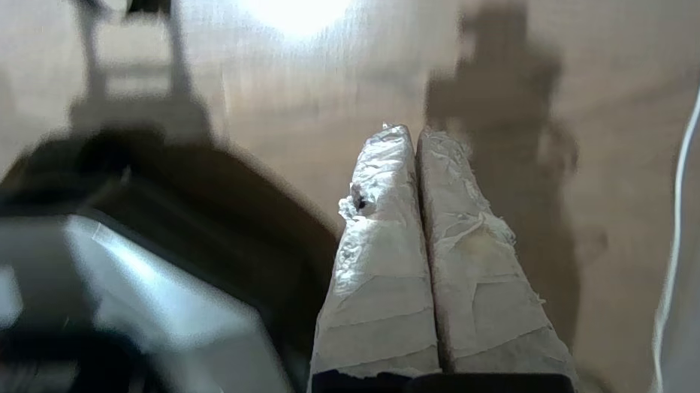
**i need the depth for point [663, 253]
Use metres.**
0.666

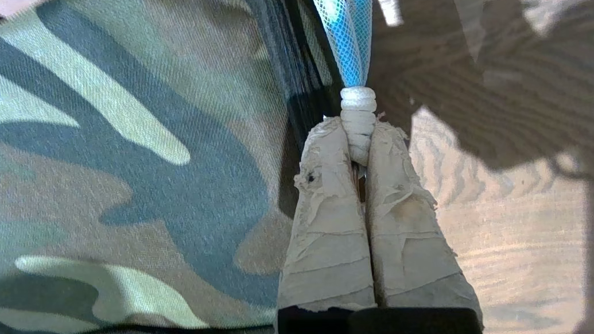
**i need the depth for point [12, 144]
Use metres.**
0.167

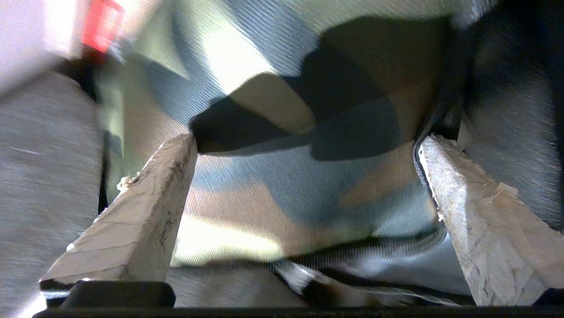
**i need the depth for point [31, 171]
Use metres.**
0.472

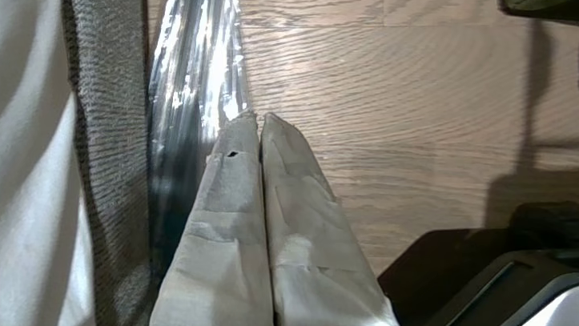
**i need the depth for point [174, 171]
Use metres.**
0.545

